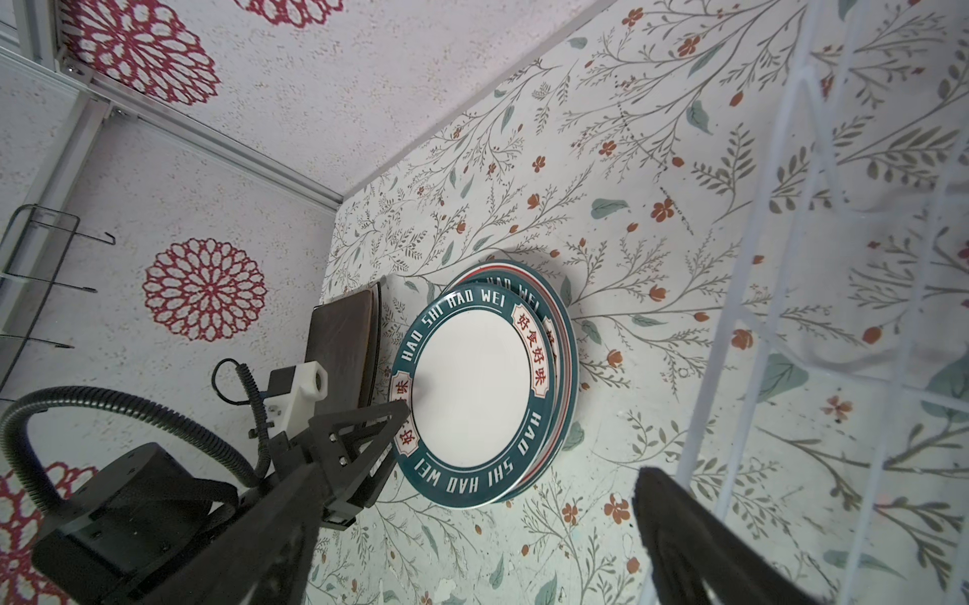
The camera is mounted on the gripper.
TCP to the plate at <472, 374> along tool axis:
20.0cm.
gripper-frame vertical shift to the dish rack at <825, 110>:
8.9cm up.
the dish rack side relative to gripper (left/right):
Right.
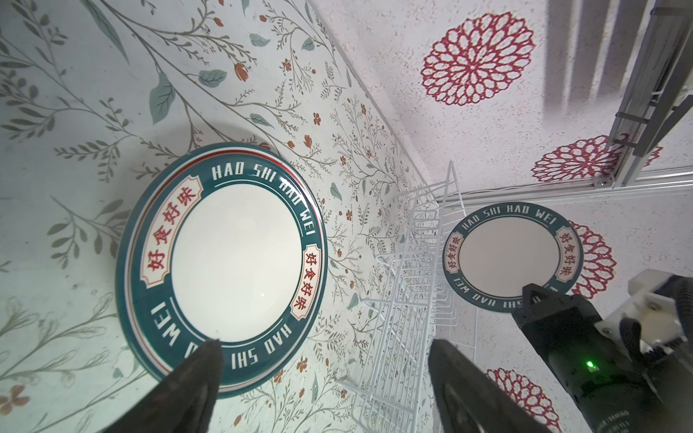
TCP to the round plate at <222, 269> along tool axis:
11.5cm.
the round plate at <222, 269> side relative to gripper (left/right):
Left.
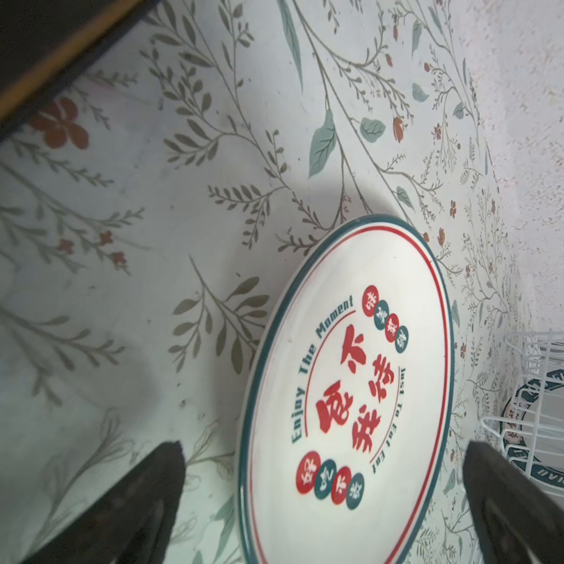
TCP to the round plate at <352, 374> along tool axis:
8.3cm.
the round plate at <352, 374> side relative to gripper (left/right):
Right.
